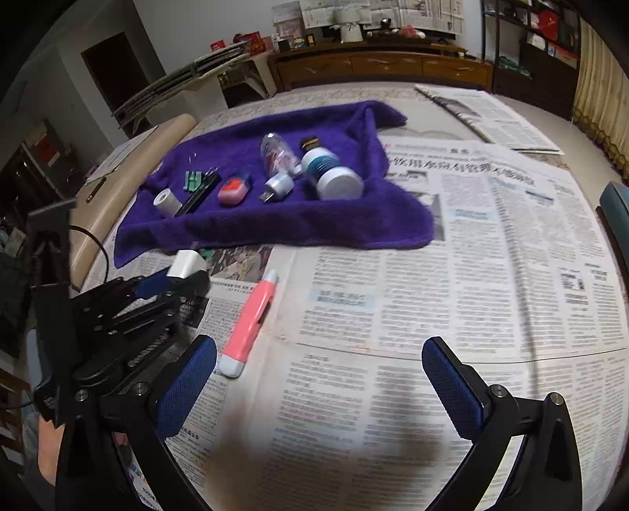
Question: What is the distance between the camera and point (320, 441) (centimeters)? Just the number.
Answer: 11.9

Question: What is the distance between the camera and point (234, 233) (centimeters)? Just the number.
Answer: 21.1

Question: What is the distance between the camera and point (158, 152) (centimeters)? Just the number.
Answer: 43.0

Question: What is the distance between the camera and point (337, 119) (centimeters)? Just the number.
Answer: 29.8

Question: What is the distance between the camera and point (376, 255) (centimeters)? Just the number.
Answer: 18.8

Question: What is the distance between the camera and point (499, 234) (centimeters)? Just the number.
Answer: 17.1

